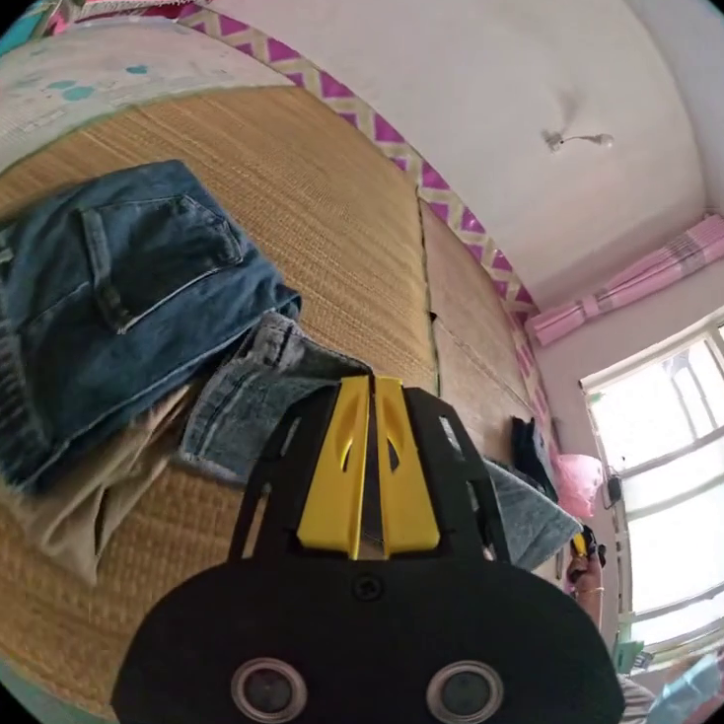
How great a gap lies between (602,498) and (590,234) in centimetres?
218.9

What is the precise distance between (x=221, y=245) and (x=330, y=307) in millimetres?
290

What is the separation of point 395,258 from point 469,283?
828 millimetres

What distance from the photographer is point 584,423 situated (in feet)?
5.844

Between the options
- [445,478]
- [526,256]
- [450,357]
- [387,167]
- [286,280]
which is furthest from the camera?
[526,256]

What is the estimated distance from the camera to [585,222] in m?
1.706

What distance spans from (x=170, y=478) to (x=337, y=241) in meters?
0.652

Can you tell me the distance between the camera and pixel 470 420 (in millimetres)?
812

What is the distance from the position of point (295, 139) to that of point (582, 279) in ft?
9.031

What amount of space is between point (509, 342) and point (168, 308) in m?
1.914

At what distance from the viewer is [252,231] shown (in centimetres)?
49.9

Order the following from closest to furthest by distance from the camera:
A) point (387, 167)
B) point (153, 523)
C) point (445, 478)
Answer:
point (445, 478) → point (153, 523) → point (387, 167)

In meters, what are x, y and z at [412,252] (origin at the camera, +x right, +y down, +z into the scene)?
(0.202, -0.446, 1.060)

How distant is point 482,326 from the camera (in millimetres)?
1365

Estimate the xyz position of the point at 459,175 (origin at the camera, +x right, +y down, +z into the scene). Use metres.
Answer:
(0.668, -1.331, 1.634)

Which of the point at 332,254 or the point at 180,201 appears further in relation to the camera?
the point at 332,254

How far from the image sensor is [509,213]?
1807 mm

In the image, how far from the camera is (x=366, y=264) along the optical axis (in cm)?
75.1

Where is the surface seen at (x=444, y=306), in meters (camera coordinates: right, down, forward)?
(0.322, -0.221, 1.046)

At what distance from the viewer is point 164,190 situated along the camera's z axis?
0.921 ft

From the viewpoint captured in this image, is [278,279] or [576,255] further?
[576,255]

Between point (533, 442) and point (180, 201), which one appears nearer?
point (180, 201)

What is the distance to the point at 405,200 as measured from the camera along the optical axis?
1377 millimetres
